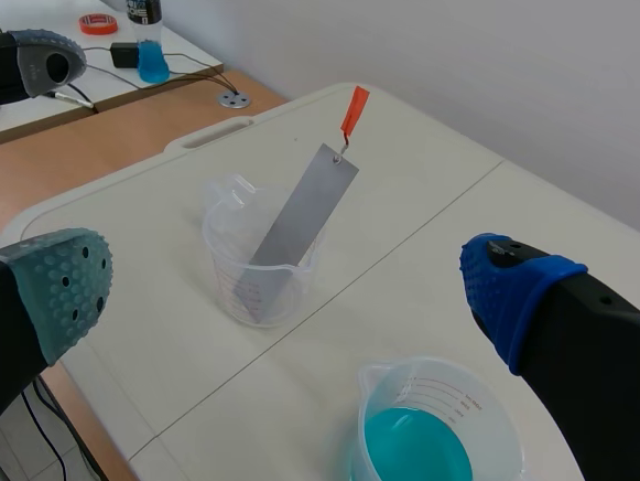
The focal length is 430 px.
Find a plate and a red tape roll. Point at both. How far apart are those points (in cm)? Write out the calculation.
Plate: pixel (300, 207), depth ≈ 34.3 cm
Red tape roll: pixel (97, 22), depth ≈ 112.3 cm
Gap in the image plane ≈ 79.8 cm
Depth gap = 112.3 - 34.3 = 78.0 cm
Straight-line distance = √(gap in the image plane² + depth gap²) = √(79.8² + 78.0²) = 111.6 cm
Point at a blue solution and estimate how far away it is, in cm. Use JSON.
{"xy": [424, 445], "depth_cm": 29.3}
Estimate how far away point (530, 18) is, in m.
0.593
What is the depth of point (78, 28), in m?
1.111
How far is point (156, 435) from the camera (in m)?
0.292
